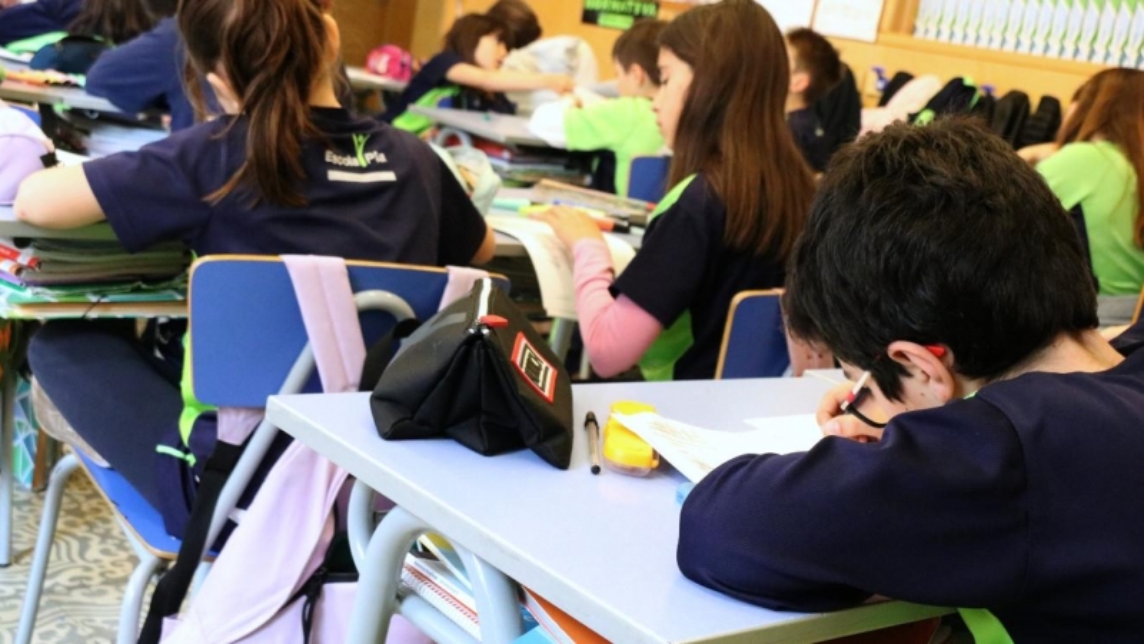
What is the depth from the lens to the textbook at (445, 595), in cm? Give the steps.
Edge pixels: (403, 566), (478, 619)
Real span across the view: about 9.1 cm
Apparent span = sqrt((478 - 403)^2 + (619 - 566)^2) = 92 px
Focal length: about 1210 px
Depth = focal length * real span / apparent span = 1210 * 9.1 / 92 = 119.7 cm
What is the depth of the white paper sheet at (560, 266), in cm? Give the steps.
Edge pixels: (487, 220), (633, 249)
Real span across the view: about 28.7 cm
Apparent span = sqrt((633 - 487)^2 + (249 - 220)^2) = 149 px
Depth = focal length * real span / apparent span = 1210 * 28.7 / 149 = 233.1 cm
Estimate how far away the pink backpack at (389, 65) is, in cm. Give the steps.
Edge pixels: (367, 56), (413, 68)
Real span across the view: about 21.9 cm
Apparent span = sqrt((413 - 367)^2 + (68 - 56)^2) = 48 px
Depth = focal length * real span / apparent span = 1210 * 21.9 / 48 = 552.1 cm
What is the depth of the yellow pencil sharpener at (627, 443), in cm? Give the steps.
Edge pixels: (630, 400), (630, 474)
Real span across the view: about 7.3 cm
Apparent span = 474 - 400 = 74 px
Depth = focal length * real span / apparent span = 1210 * 7.3 / 74 = 119.4 cm
